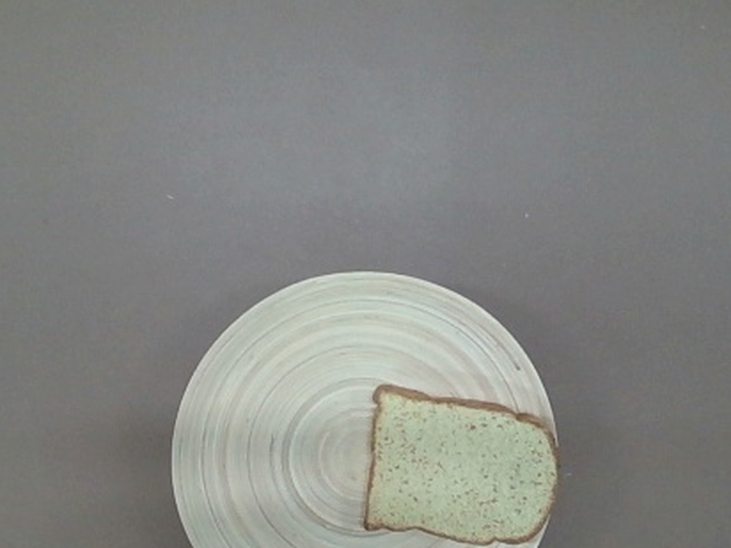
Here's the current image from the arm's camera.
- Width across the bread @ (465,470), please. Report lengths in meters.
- approx. 0.136 meters
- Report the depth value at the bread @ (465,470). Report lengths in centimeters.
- approx. 51.9 centimeters
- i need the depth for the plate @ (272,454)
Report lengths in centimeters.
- approx. 55.3 centimeters
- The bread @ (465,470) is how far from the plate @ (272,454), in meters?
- approx. 0.153 meters
